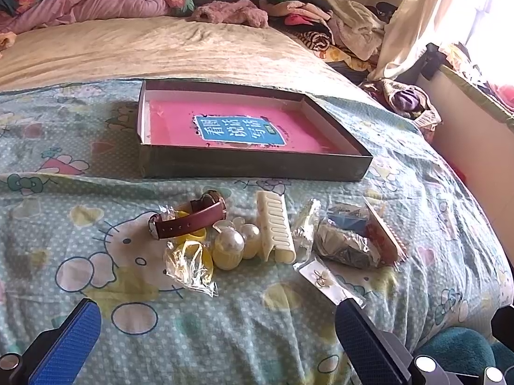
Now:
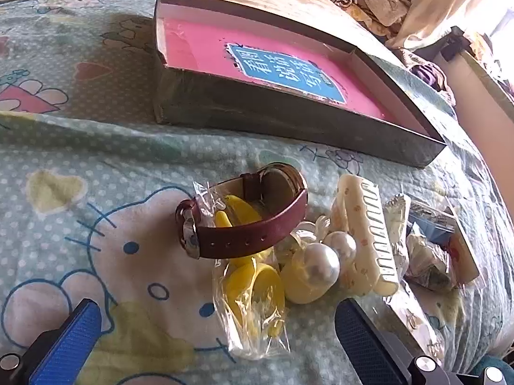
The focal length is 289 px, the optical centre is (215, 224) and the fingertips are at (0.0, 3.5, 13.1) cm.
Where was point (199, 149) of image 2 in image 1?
[164, 189]
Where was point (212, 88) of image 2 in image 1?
[171, 153]
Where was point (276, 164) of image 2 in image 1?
[208, 191]
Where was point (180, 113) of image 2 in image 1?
[155, 170]
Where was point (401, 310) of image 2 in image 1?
[310, 274]
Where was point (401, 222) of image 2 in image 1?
[305, 216]
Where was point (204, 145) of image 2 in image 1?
[167, 186]
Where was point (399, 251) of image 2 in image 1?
[300, 234]
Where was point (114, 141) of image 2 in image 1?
[117, 188]
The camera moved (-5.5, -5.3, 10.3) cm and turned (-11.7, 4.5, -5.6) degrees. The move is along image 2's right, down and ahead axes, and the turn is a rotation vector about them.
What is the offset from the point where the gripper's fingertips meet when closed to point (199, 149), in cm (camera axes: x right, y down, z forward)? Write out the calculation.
Same point in image 1: (164, 189)
Lens distortion: small
Without the rotation = (164, 189) rotated by (11.7, -4.5, 5.6) degrees = (144, 119)
Parallax in x = 144 - 199 = -55 px
Pixels from centre = 144 - 215 = -71 px
Depth = (focal length · move right - pixels from centre · move ahead) / parallax = (289 · (-5.5) - (-71) · 10.3) / (-55) = (-1589.5 - (-731.3)) / (-55) = -858.2 / (-55) = 15.6 cm
Right of the camera = (x - centre x) · depth / focal length = (199 - 215) · 15.6 / 289 = -0.9 cm
Down from the camera = (y - centre y) · depth / focal length = (149 - 224) · 15.6 / 289 = -4.0 cm
Offset = (right, down, depth) - fingertips = (-0.9, -4.0, 15.6) - (0.0, 3.5, 13.1) = (-0.9, -7.5, 2.5) cm
Between the fingers? no
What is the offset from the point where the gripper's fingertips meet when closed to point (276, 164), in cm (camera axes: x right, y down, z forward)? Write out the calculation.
Same point in image 1: (208, 191)
Lens distortion: small
Without the rotation = (208, 191) rotated by (11.7, -4.5, 5.6) degrees = (191, 127)
Parallax in x = 191 - 276 = -85 px
Pixels from centre = 191 - 215 = -24 px
Depth = (focal length · move right - pixels from centre · move ahead) / parallax = (289 · (-5.5) - (-24) · 10.3) / (-85) = (-1589.5 - (-247.2)) / (-85) = -1342.3 / (-85) = 15.8 cm
Right of the camera = (x - centre x) · depth / focal length = (276 - 215) · 15.8 / 289 = 3.3 cm
Down from the camera = (y - centre y) · depth / focal length = (164 - 224) · 15.8 / 289 = -3.3 cm
Offset = (right, down, depth) - fingertips = (3.3, -3.3, 15.8) - (0.0, 3.5, 13.1) = (3.3, -6.8, 2.7) cm
Between the fingers? no
